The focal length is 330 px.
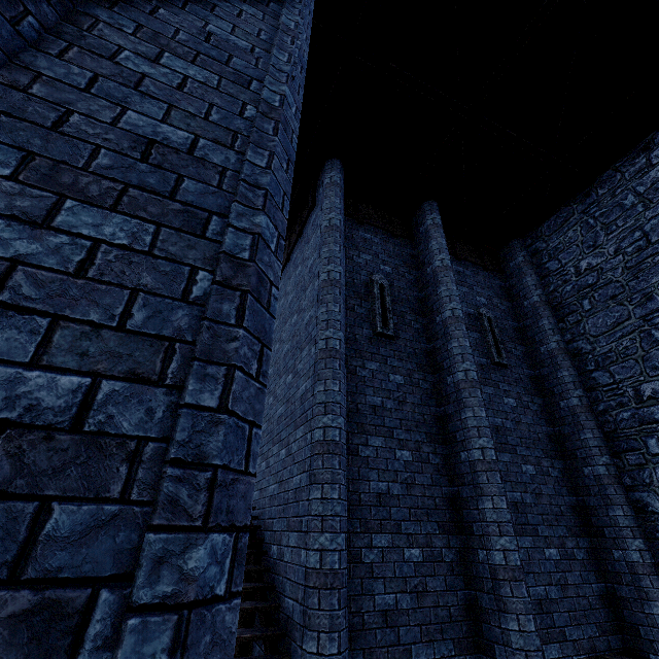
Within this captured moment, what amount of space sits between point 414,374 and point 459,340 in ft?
3.91

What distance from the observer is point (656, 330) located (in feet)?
22.6

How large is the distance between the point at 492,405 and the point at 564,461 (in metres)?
2.16

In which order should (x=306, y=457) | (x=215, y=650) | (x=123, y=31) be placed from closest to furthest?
(x=215, y=650) < (x=123, y=31) < (x=306, y=457)

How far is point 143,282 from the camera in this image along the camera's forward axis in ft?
4.43

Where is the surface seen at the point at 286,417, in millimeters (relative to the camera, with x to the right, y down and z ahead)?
(-835, 1720, 6438)

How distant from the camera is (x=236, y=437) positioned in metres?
1.25

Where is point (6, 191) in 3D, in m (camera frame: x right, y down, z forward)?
(-1.28, -0.55, 1.30)

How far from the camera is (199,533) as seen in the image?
3.35 ft

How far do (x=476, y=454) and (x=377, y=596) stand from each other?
2.73 metres

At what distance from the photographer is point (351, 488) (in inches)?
210

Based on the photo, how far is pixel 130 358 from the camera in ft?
3.92

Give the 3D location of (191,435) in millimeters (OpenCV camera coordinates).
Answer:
(-484, 368, 1150)

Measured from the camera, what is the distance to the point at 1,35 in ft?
5.23

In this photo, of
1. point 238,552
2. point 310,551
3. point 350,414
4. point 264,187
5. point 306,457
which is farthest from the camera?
point 350,414

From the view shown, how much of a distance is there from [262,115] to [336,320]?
3.83 m

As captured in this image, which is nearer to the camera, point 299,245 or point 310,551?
point 310,551

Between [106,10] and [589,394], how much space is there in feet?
33.2

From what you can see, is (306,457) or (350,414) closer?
(306,457)

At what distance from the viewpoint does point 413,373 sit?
7062 millimetres

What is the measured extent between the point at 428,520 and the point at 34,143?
6.55 meters

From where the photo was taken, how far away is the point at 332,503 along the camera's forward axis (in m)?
4.31

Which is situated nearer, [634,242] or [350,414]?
[350,414]
